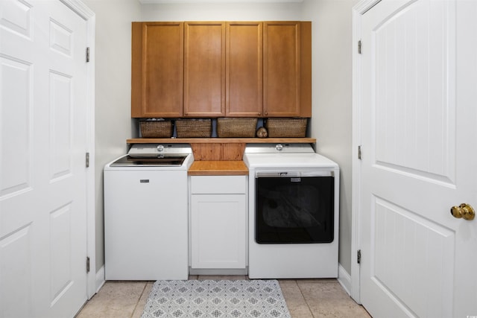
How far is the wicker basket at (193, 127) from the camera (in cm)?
277.3
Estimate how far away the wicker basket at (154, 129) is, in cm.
276.4
